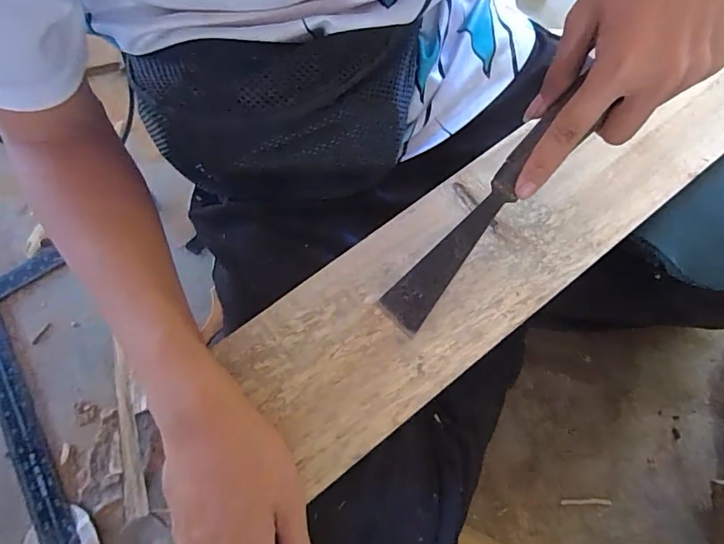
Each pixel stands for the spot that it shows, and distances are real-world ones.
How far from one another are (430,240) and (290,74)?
154 mm

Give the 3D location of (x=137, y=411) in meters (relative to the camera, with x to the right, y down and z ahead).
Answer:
(-0.276, 0.171, 0.616)

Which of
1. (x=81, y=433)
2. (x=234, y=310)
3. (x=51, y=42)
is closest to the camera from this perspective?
(x=51, y=42)

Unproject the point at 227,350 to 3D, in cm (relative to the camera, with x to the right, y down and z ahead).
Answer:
(-9.1, 5.3, 33.3)

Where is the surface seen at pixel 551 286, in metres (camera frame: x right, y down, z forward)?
(0.143, 0.010, 0.340)

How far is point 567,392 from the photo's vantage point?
0.570 m

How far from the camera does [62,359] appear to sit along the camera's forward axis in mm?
649

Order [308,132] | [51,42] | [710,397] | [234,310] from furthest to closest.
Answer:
[710,397] → [234,310] → [308,132] → [51,42]

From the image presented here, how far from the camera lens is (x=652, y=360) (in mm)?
571

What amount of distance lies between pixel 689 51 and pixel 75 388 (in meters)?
0.723

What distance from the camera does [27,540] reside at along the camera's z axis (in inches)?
23.62

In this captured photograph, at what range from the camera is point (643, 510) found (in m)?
0.534

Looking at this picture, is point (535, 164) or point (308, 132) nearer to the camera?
point (535, 164)

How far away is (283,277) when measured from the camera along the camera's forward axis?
14.74 inches

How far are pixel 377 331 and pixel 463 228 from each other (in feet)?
0.311

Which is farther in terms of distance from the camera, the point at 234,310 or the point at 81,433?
the point at 81,433

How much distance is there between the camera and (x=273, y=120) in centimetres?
32.4

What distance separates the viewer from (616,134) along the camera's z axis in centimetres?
26.8

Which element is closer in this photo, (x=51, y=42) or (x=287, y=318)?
(x=51, y=42)

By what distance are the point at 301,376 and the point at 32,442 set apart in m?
0.489

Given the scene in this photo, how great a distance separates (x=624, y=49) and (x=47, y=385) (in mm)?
730

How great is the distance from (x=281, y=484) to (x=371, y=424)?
67mm

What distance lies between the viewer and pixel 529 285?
1.120ft
